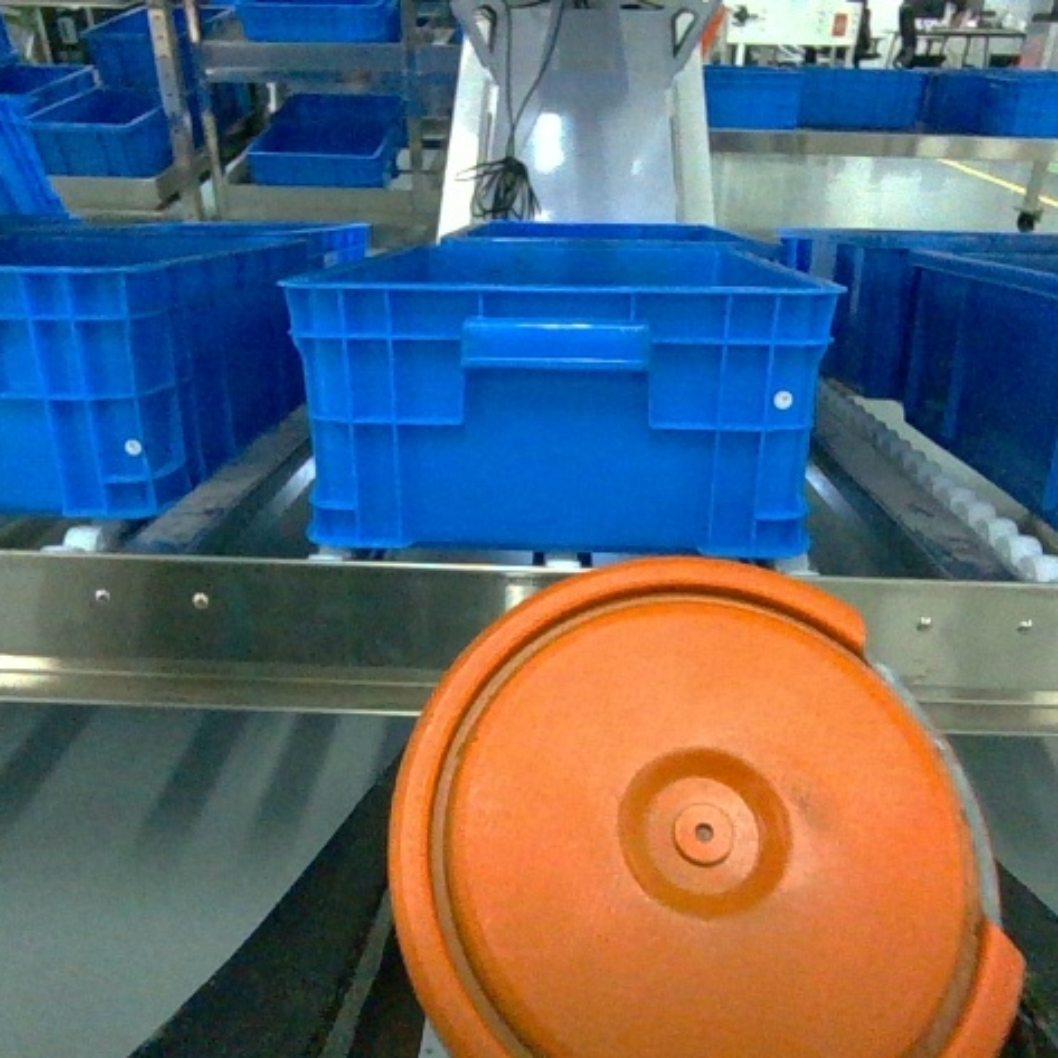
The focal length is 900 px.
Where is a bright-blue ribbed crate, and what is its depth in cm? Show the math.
Pixel: (546, 397)
Edges: (307, 389), (812, 402)
Apparent span = √((812 − 307)² + (402 − 389)²) = 505 px
Actual span ≈ 29.8 cm
Depth = focal length × actual span / apparent span = 900 × 29.8 / 505 = 53.1 cm
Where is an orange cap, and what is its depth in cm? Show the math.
Pixel: (685, 851)
Edges: (394, 816), (962, 816)
Apparent span = 962 − 394 = 568 px
Actual span ≈ 4.3 cm
Depth = focal length × actual span / apparent span = 900 × 4.3 / 568 = 6.8 cm
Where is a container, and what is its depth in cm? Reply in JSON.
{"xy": [23, 374], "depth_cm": 56.0}
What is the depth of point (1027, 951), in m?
0.066
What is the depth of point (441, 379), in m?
0.523
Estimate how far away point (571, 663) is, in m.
0.069
